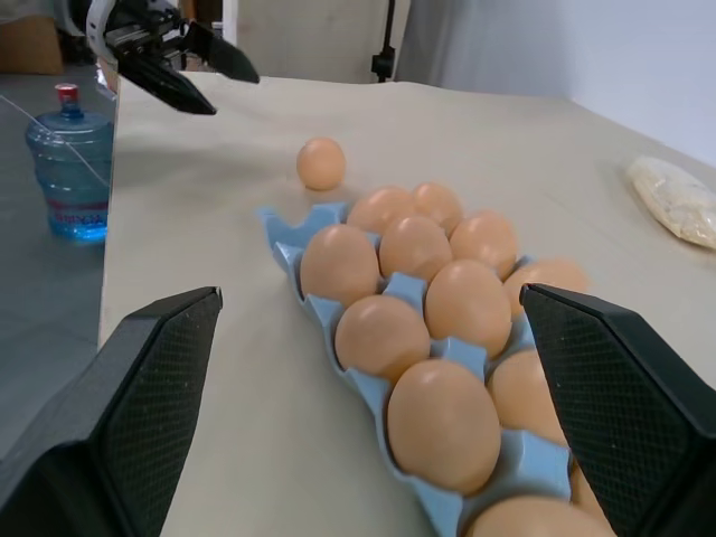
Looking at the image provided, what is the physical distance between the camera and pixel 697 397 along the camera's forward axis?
60 mm

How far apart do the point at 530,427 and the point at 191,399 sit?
143 mm

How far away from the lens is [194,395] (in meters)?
0.085

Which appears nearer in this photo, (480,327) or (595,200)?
(480,327)

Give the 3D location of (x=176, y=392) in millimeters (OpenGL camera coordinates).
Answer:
(-30, -22, -76)

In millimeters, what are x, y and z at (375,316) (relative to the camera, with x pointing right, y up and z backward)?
(10, -21, -193)

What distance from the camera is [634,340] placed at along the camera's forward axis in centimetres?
6.9

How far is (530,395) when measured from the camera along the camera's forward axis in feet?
0.589

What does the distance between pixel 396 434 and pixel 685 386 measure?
118 mm

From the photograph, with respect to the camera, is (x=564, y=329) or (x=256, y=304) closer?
(x=564, y=329)

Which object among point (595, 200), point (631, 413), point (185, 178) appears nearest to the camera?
point (631, 413)

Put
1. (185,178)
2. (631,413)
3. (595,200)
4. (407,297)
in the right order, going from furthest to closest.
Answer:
(595,200), (185,178), (407,297), (631,413)

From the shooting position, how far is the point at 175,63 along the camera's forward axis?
0.384 m

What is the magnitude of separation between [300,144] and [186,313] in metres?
0.396

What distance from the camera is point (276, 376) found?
0.697 feet

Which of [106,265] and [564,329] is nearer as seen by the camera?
[564,329]

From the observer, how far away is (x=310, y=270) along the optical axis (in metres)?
0.228

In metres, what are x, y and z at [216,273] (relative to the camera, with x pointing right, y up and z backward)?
(-0.082, -0.004, -0.266)

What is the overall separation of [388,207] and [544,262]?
9.8 cm

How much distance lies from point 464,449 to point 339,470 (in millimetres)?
52

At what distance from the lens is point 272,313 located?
0.247 meters

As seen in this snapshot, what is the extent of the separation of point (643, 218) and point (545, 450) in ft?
1.275

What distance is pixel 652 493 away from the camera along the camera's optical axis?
0.062 meters
